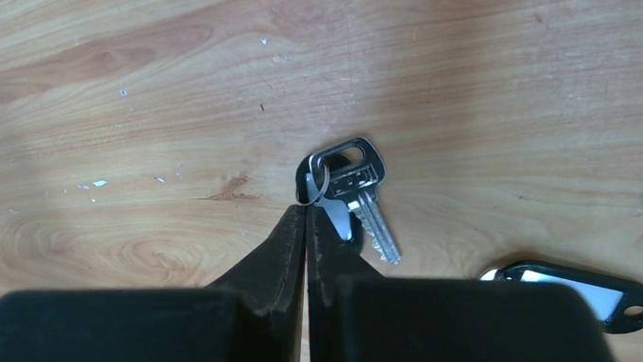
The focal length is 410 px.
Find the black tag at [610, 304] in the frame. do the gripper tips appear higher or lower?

higher

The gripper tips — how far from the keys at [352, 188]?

1.0 in

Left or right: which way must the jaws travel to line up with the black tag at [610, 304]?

right

